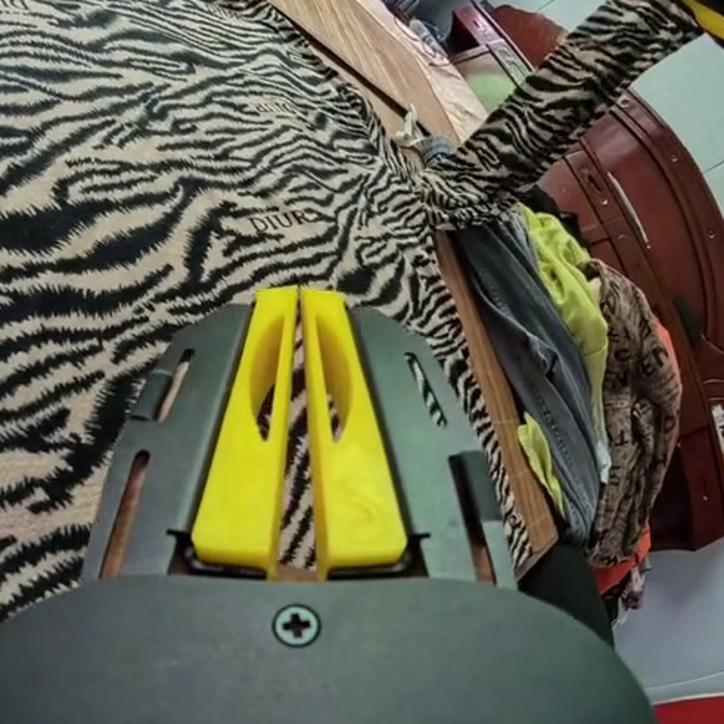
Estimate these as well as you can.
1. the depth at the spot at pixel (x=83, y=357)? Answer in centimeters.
Roughly 18.3 centimetres
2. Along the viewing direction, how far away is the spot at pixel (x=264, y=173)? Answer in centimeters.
Roughly 35.3 centimetres
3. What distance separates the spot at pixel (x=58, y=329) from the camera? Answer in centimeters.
Roughly 17.5 centimetres
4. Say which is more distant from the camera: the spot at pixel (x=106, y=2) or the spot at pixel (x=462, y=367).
The spot at pixel (x=462, y=367)
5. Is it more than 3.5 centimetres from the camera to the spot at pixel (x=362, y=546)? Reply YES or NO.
YES
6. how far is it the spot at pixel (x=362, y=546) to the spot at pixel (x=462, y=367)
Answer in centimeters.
Roughly 47.8 centimetres
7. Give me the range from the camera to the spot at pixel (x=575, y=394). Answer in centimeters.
Roughly 66.3 centimetres
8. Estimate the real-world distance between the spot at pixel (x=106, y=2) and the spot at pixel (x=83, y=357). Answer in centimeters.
Roughly 36.0 centimetres
